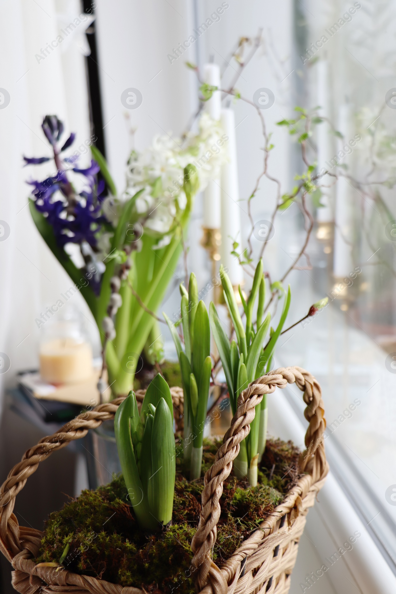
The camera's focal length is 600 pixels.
larger item between the white taper candle seen at column 230, row 201 and the green hyacinth leaf seen at column 130, row 461: the white taper candle
larger item between the narrow green leaf seen at column 162, row 463 and the glass jar: the glass jar
the white taper candle seen at column 230, row 201 est. width: 0.020 meters
the glass jar width estimate: 0.080 meters
the daffodil shoot seen at column 247, row 361 size along longest axis: 0.179 meters
the green hyacinth leaf seen at column 130, row 461 distance from viewpoint: 0.436 meters
